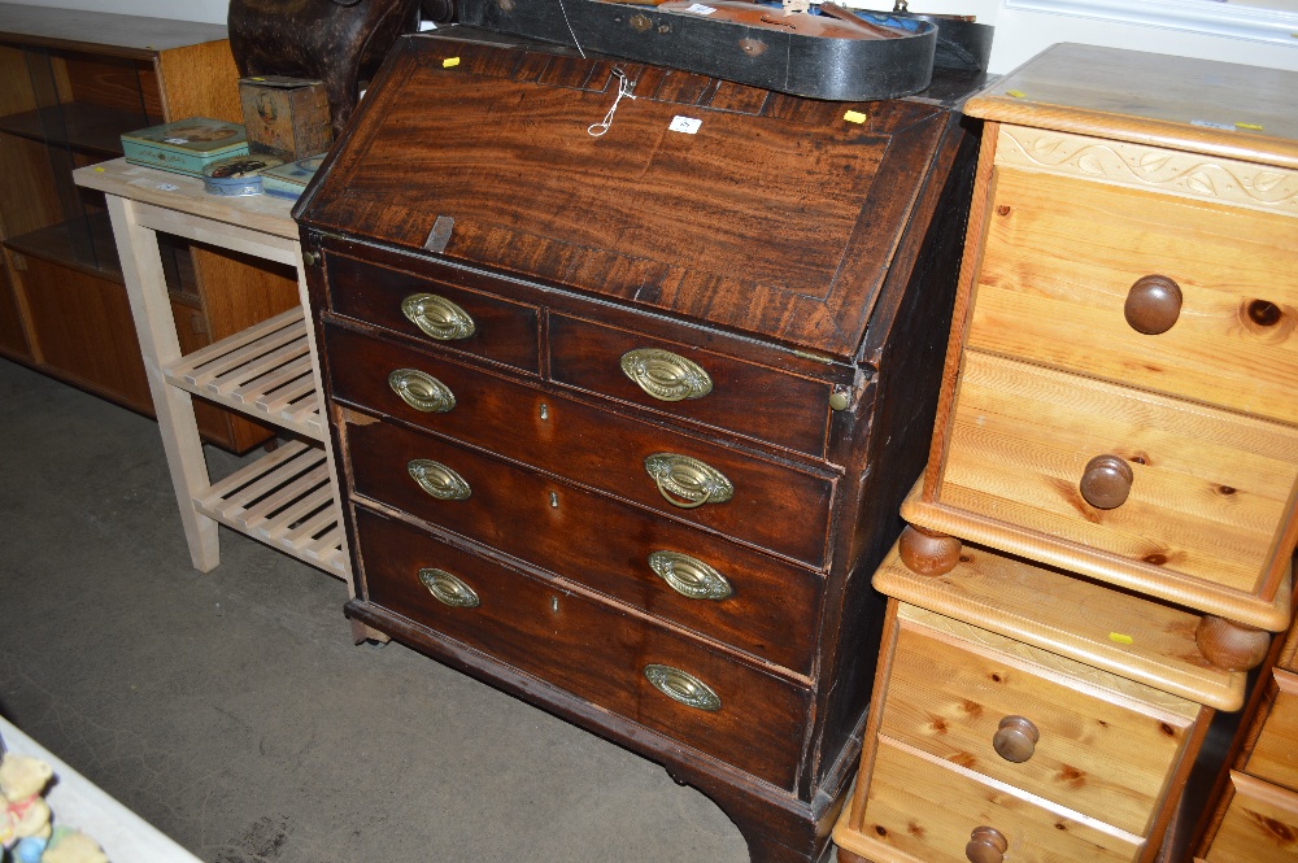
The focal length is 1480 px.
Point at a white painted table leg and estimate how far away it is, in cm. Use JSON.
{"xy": [159, 387], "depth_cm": 285.0}
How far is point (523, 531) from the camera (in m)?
2.395
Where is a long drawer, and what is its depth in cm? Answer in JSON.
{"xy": [599, 447], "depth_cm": 222.0}
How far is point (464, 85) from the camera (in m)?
2.301
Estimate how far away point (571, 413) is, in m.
2.222
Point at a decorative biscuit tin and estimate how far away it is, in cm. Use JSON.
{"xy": [184, 144], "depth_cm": 268.1}
